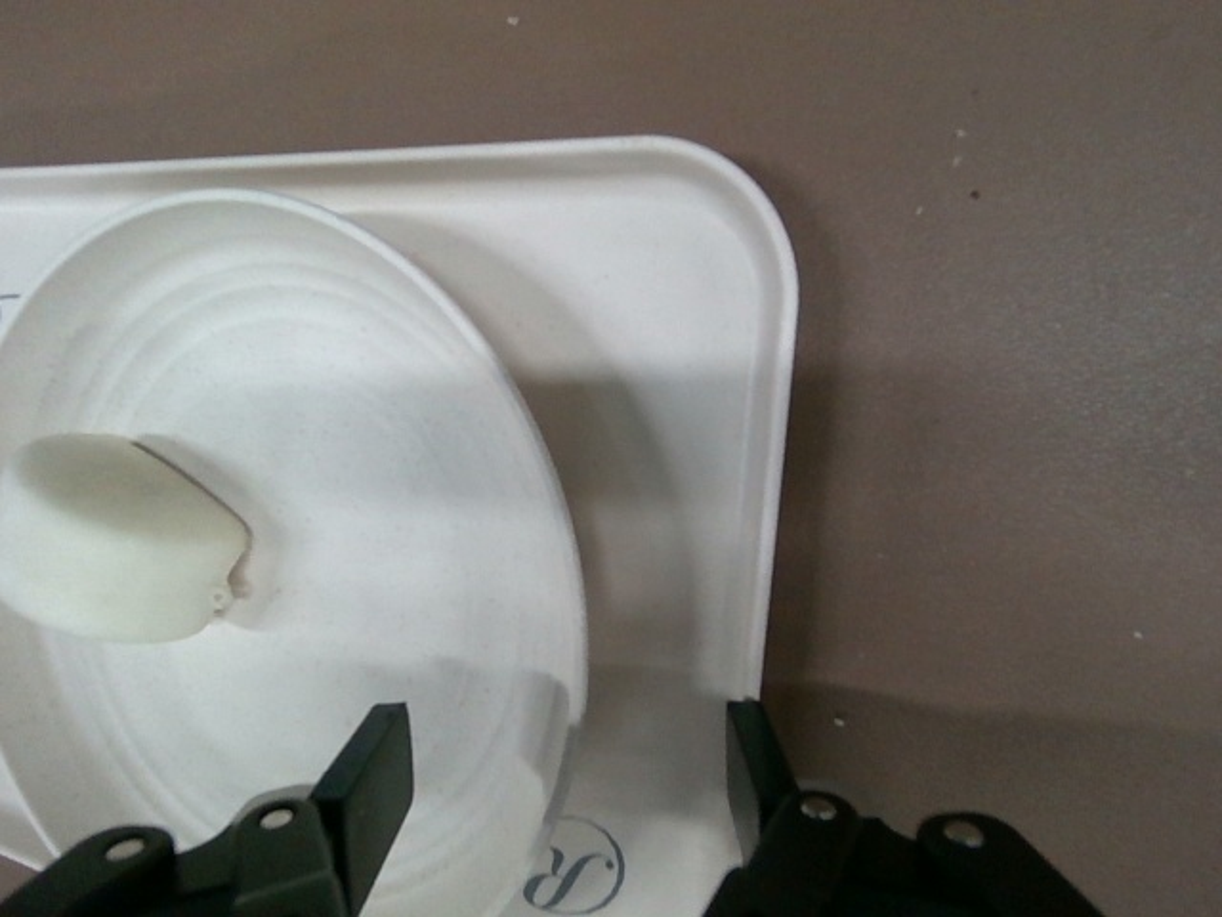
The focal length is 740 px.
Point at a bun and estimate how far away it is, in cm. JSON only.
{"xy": [115, 535], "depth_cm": 17.6}
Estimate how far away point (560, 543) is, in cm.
16.8
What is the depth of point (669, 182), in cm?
15.7
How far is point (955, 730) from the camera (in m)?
0.150
